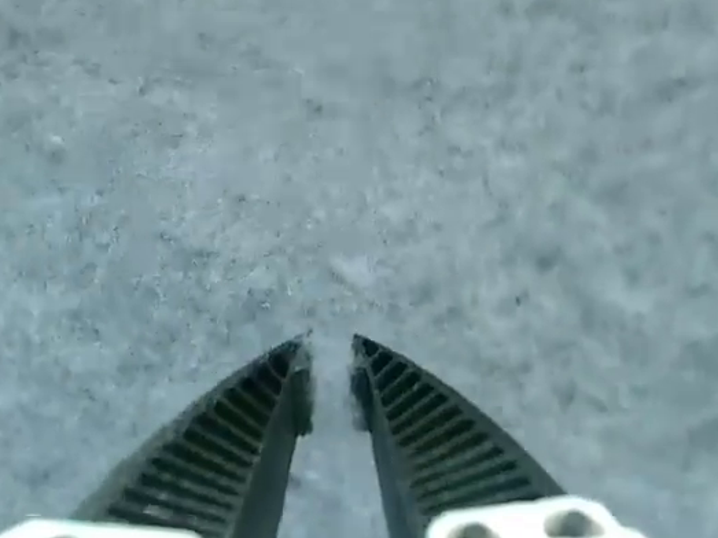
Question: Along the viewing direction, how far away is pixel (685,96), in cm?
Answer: 17.5

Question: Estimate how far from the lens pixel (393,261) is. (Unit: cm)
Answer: 17.2

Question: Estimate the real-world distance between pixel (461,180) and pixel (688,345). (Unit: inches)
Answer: 2.8

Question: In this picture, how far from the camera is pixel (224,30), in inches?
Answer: 8.3

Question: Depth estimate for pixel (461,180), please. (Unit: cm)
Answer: 17.7

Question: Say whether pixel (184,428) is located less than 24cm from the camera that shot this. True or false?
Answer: True

